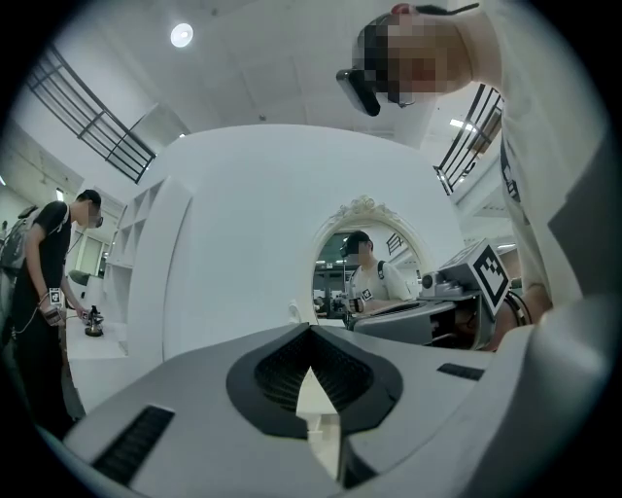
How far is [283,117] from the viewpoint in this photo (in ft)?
10.210

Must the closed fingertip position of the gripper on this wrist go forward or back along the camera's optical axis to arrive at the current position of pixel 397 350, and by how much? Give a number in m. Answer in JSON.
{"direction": "back", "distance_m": 0.052}

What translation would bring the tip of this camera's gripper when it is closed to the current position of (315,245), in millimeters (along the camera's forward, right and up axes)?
(479, 12, 64)

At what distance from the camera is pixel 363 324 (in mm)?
127

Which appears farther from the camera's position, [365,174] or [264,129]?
[264,129]

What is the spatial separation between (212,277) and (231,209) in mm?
407

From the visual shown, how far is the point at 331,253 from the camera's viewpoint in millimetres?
604

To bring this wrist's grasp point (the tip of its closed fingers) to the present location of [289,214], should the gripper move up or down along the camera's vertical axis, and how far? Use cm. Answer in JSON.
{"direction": "up", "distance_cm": 22.0}

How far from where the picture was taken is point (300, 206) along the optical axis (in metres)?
0.706

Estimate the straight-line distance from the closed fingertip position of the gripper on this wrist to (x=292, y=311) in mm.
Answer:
460

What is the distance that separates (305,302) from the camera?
1.725 feet

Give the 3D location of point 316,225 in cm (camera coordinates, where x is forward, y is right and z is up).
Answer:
(65.6, 2.6, 10.5)

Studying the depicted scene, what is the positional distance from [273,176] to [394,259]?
2.589 ft

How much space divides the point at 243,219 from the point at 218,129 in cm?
162.6

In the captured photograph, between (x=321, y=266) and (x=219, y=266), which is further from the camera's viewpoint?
(x=219, y=266)

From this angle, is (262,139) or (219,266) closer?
(219,266)

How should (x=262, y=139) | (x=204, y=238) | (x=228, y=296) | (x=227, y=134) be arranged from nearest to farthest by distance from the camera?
1. (x=228, y=296)
2. (x=204, y=238)
3. (x=262, y=139)
4. (x=227, y=134)

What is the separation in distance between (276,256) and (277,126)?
3.827ft

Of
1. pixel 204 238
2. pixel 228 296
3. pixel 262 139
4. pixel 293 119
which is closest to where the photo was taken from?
pixel 228 296

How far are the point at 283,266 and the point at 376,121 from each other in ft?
14.228

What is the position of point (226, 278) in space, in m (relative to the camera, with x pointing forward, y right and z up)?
(0.659, -0.411, -0.150)

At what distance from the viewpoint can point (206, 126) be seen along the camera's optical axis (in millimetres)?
2712

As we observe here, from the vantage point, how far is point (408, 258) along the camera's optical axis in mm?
549

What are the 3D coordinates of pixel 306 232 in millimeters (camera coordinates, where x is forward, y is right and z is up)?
(653, -17, 69)

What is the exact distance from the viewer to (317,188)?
0.723m

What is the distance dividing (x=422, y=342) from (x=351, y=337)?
77 mm

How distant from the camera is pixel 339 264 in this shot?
0.589 meters
